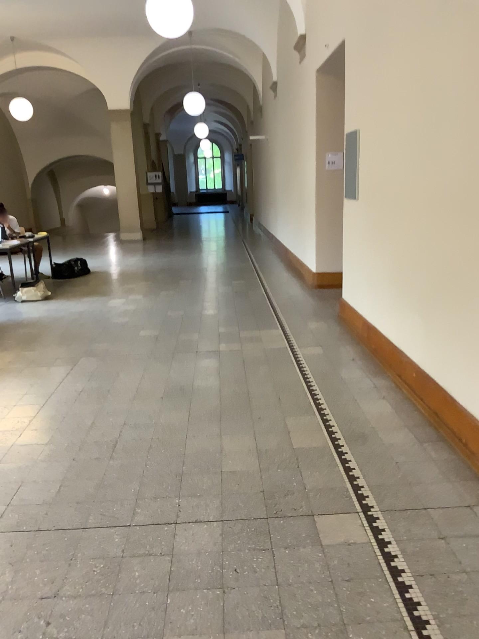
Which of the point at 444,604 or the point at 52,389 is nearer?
the point at 444,604

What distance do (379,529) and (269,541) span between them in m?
0.46

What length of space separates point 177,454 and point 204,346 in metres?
1.90

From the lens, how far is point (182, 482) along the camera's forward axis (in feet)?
8.68

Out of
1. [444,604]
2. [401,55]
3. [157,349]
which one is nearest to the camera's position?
[444,604]

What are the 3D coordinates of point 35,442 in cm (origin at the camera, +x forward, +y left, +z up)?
(311, 119, -76)

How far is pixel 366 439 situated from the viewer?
2994 mm

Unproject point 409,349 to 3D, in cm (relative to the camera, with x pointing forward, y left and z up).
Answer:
(367, -118, -25)

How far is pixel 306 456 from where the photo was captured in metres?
2.84

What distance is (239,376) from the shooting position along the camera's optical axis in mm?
4043

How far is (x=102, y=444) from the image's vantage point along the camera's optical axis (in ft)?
9.98

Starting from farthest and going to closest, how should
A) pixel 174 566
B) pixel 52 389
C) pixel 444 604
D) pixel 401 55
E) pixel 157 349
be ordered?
pixel 157 349
pixel 52 389
pixel 401 55
pixel 174 566
pixel 444 604

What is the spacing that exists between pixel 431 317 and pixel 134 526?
81.6 inches

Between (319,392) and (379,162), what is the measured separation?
71.8 inches

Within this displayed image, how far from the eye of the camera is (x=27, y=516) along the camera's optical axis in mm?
2398

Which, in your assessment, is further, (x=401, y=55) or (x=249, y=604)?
(x=401, y=55)

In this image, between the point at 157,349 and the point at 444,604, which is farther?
the point at 157,349

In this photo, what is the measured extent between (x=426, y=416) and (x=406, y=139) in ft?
5.80

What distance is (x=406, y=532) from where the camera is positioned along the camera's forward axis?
2195 millimetres

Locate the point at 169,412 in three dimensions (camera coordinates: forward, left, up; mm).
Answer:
(3465, 448, -648)

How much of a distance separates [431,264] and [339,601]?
2015 millimetres

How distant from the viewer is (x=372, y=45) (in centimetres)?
411

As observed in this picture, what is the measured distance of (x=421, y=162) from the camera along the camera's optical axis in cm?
322
